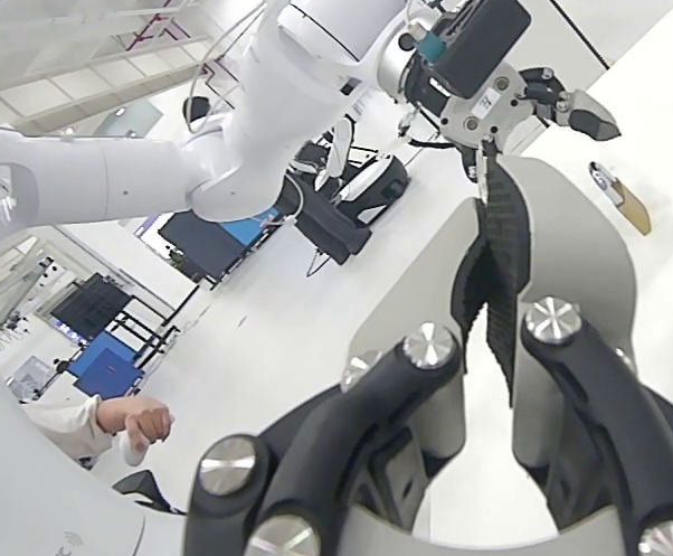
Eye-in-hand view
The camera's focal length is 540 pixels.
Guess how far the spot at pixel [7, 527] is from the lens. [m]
I'd estimate 0.377 meters.

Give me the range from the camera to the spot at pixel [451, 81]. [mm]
That's 301 millimeters.

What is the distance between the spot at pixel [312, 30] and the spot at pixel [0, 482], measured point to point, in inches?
It's about 14.7 inches.

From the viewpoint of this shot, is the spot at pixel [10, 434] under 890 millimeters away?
Yes.

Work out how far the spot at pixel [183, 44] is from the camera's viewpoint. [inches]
Close to 252.7 inches.

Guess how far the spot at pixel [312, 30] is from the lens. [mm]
The spot at pixel [312, 30] sits about 414 millimeters away.

